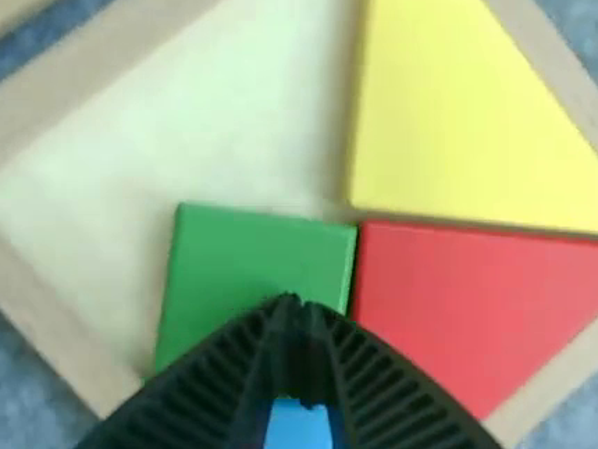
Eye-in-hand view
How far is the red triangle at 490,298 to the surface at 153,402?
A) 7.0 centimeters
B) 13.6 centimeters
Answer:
A) 7.0 centimeters
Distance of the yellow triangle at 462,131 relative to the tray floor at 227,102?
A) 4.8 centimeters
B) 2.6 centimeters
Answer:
A) 4.8 centimeters
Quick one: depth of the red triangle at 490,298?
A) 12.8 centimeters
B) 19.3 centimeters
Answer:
A) 12.8 centimeters
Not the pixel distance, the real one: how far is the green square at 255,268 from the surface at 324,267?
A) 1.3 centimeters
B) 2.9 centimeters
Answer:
A) 1.3 centimeters
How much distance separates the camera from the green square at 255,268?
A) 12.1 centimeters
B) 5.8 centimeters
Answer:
A) 12.1 centimeters
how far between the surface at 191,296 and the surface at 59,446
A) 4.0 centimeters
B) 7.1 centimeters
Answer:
A) 4.0 centimeters
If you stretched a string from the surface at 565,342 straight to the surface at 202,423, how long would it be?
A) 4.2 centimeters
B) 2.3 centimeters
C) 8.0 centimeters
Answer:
C) 8.0 centimeters
